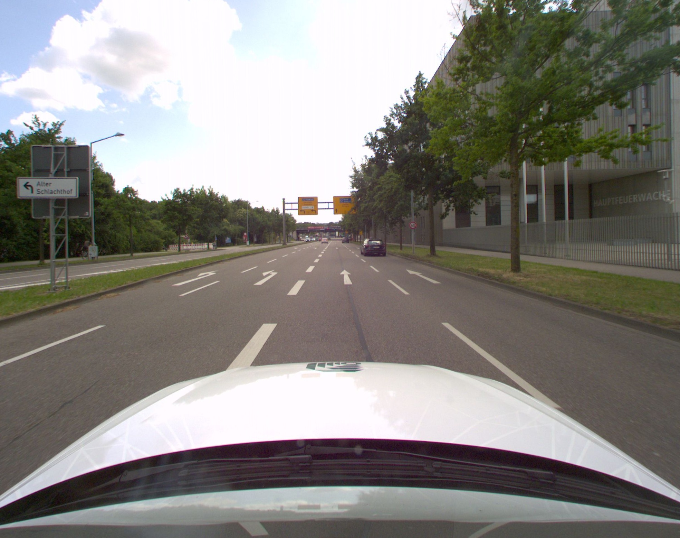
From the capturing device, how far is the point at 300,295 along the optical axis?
873cm

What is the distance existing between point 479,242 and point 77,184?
97.6 feet

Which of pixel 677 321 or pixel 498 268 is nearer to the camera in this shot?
pixel 677 321

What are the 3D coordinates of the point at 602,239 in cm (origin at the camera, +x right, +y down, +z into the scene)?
(1284, -149, 1681)

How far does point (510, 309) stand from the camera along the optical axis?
7.07 m

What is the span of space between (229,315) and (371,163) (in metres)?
16.2

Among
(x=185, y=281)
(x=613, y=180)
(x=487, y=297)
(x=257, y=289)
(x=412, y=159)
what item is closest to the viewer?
(x=487, y=297)

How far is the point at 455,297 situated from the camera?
843cm

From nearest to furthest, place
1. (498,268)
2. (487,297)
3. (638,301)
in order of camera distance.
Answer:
(638,301) < (487,297) < (498,268)

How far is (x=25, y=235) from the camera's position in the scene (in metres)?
29.2

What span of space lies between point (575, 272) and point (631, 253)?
4.52 metres

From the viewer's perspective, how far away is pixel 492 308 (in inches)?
282

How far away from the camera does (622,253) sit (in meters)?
15.7

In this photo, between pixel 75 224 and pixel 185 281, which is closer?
pixel 185 281

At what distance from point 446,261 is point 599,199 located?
113ft

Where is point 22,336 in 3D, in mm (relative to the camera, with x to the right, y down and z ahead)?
(-4912, 1027, 5142)

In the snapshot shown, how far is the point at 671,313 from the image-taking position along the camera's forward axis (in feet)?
19.6

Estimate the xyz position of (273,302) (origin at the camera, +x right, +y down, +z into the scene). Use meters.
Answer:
(-1.58, 0.74, 7.88)

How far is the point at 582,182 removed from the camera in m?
40.2

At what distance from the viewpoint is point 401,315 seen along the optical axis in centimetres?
660

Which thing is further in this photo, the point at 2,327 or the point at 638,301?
the point at 638,301

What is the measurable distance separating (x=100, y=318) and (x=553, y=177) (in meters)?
40.4

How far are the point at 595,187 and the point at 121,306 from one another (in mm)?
49455
